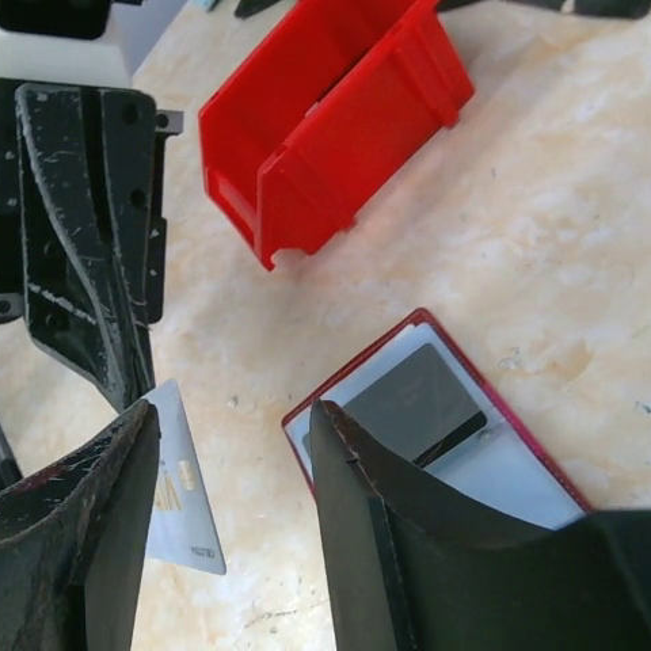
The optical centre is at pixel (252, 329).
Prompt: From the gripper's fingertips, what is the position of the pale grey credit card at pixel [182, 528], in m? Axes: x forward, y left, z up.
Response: (0.018, 0.016, -0.036)

